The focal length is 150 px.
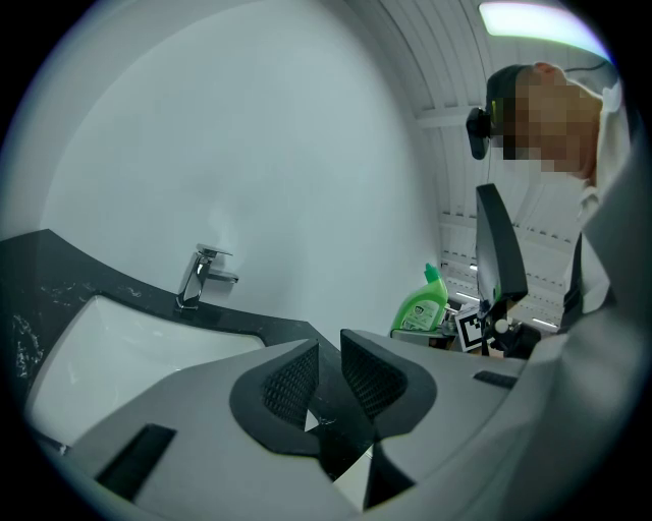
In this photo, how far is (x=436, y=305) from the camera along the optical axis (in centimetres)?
26.6

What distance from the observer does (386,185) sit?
91.3 centimetres

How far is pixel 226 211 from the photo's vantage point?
1.279 feet

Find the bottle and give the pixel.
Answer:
(420, 304)

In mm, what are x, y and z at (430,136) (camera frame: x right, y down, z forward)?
(1134, -1346, 1241)

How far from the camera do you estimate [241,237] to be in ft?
1.442

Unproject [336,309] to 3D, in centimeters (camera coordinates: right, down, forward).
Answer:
(5.3, 29.7, 85.9)

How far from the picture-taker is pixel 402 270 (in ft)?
4.864

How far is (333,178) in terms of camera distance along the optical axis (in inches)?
24.18

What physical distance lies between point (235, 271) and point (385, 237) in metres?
0.947

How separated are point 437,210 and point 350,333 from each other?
279.5cm

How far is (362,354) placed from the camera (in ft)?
0.263

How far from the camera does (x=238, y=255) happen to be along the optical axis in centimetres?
44.6

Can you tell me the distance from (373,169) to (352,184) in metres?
0.213

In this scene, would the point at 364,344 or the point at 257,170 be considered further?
the point at 257,170

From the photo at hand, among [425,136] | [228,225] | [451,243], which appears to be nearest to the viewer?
[228,225]

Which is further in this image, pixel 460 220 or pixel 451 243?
pixel 451 243

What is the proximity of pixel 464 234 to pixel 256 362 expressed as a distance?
366.3cm
